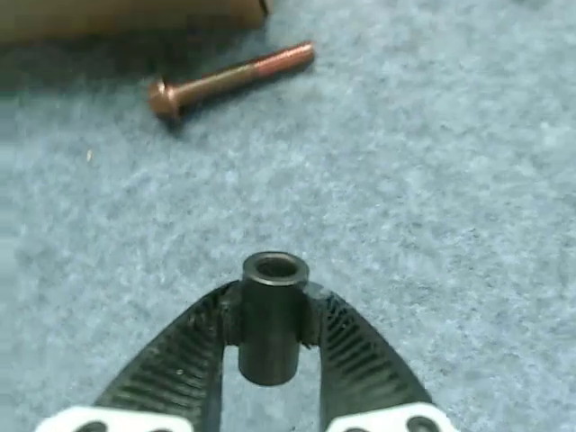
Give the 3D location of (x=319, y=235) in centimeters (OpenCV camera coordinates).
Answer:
(0.9, 0.9, 18.3)

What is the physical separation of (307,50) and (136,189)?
10.1cm

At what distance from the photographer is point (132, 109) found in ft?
0.628

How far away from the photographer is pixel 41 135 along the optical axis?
0.196m

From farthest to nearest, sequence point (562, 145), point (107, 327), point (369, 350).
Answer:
point (107, 327) → point (562, 145) → point (369, 350)

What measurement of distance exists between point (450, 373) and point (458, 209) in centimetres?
7.1

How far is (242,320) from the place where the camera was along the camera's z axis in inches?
4.51

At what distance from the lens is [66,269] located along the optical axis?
195mm

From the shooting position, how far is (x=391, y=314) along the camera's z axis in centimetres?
18.0

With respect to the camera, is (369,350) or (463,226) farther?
(463,226)

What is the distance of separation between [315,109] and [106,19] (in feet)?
0.325

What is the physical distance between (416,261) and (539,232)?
0.053 metres

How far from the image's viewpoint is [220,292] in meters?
0.118

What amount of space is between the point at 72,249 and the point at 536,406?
0.725ft

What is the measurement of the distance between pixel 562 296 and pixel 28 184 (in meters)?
0.249

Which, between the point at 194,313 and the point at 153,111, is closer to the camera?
the point at 194,313

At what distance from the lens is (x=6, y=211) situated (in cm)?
19.8

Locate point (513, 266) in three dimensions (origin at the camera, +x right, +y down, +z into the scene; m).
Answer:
(0.092, 0.022, 0.175)

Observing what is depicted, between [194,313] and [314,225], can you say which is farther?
[314,225]

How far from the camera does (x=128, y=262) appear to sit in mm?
192

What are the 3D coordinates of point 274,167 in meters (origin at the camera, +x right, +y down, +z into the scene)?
(-0.011, -0.022, 0.185)

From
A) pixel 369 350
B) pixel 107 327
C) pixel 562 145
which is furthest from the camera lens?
pixel 107 327

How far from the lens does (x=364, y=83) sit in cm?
18.0
